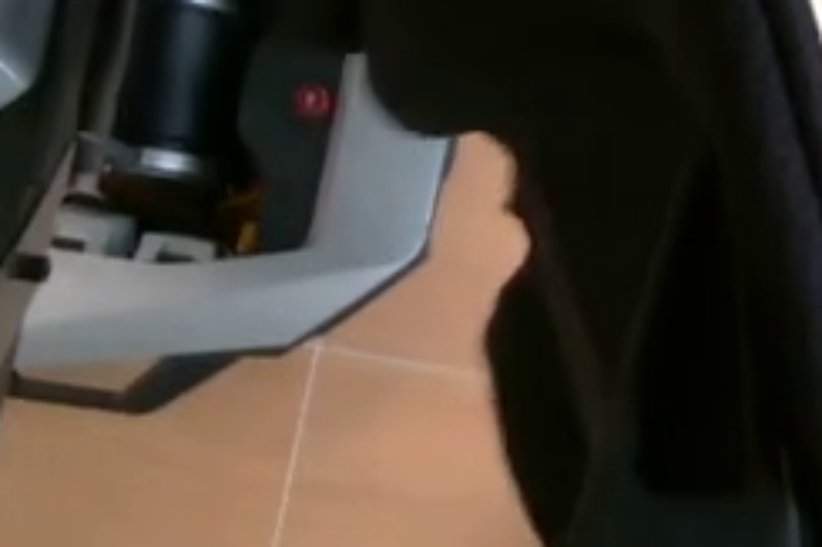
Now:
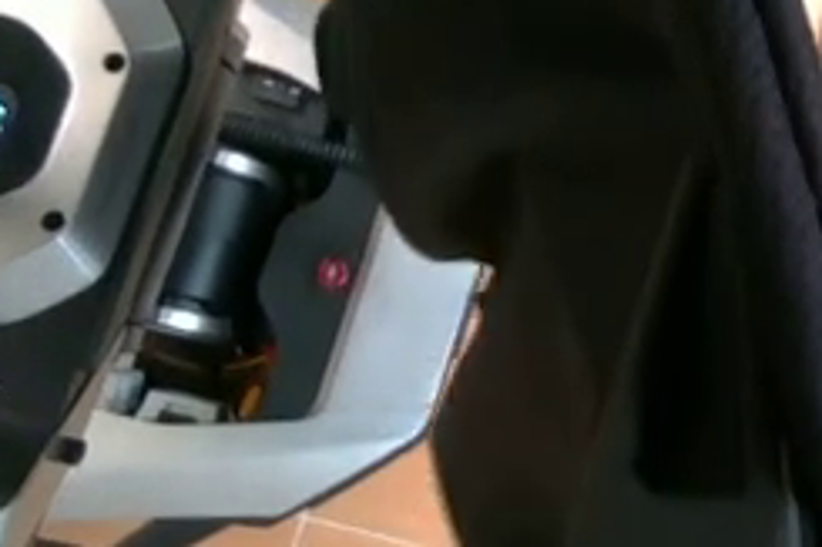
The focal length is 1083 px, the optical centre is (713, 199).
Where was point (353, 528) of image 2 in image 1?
[367, 354]
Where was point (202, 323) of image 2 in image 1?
[185, 162]
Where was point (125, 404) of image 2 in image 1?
[121, 247]
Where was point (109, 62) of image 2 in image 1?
out of view
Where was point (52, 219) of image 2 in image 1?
out of view
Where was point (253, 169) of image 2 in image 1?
out of view
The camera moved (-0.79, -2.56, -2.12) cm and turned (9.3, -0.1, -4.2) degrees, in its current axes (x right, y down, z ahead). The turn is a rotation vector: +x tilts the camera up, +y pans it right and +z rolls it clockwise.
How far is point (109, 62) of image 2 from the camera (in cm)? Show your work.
Same point in image 1: out of view, so can't triangulate
Depth ≈ 39.5 cm
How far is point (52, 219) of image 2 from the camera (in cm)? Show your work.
Same point in image 1: out of view, so can't triangulate
Depth ≈ 37.8 cm
